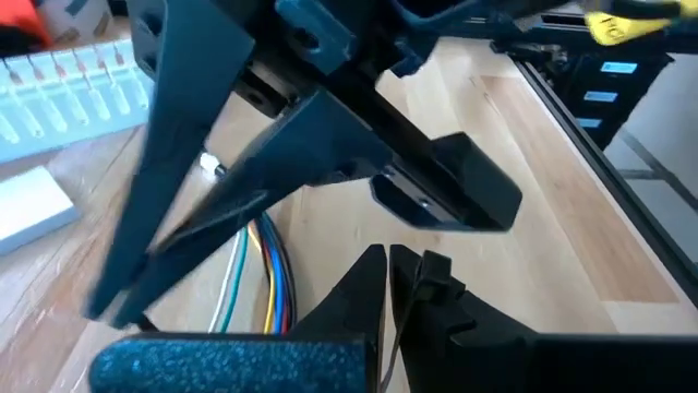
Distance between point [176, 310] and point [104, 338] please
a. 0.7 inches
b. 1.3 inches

b.

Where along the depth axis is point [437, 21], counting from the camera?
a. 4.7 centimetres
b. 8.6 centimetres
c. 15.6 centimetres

b.

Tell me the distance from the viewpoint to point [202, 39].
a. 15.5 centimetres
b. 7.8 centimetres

b.

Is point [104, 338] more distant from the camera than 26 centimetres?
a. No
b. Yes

a.

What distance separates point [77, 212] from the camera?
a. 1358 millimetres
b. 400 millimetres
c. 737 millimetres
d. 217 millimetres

d.

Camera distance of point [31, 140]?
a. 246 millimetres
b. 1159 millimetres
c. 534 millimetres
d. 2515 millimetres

a.

